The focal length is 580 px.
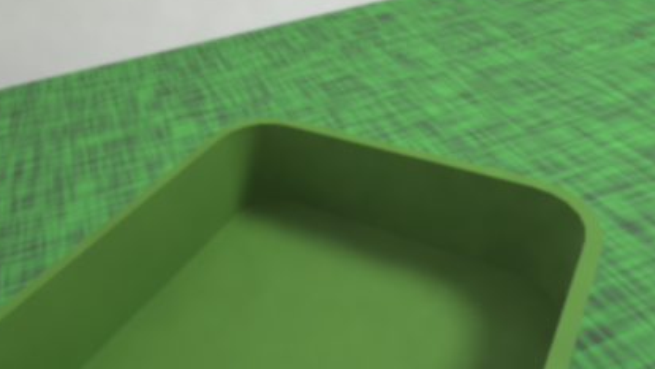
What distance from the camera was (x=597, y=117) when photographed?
390mm

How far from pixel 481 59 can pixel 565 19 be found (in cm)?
10.7

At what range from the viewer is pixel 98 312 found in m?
0.251

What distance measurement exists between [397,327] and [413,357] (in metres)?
0.016

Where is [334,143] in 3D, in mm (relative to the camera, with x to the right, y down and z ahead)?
(3, -21, 293)

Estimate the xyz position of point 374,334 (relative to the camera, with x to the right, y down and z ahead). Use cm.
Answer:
(2.0, 6.5, 25.8)

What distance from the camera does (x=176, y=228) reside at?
11.16 inches

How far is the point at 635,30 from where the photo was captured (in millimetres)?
490

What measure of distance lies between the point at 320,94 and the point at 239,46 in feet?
0.409

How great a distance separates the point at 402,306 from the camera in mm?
270

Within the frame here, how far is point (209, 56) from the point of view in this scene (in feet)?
1.673

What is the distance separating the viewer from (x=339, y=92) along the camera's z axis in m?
0.440

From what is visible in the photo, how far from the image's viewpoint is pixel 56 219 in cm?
33.8

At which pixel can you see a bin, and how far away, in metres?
[280, 306], 0.273 metres
